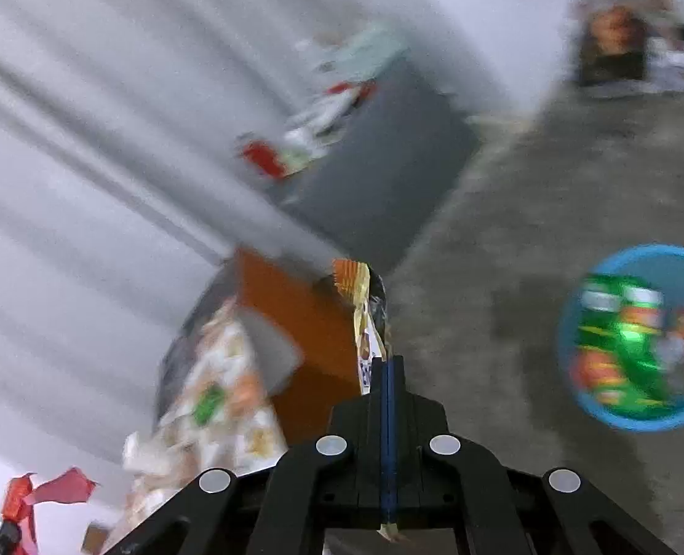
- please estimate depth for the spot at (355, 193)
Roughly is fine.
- About 1.03 m.
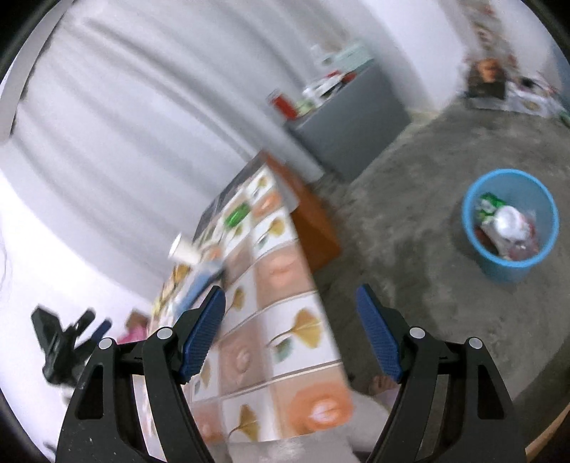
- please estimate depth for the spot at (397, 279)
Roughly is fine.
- About 0.62 m.
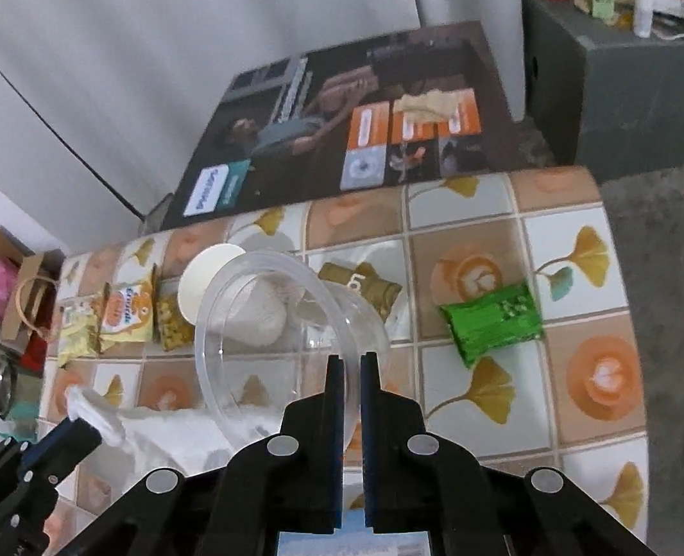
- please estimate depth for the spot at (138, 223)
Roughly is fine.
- About 1.33 m.
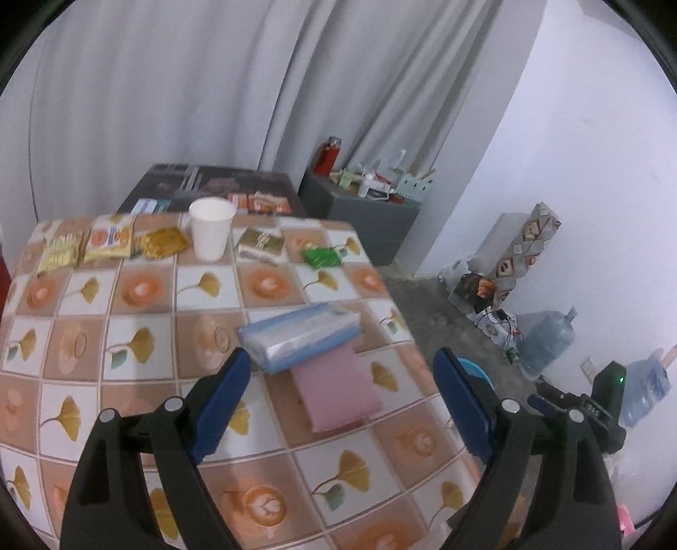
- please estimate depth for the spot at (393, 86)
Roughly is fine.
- About 1.02 m.
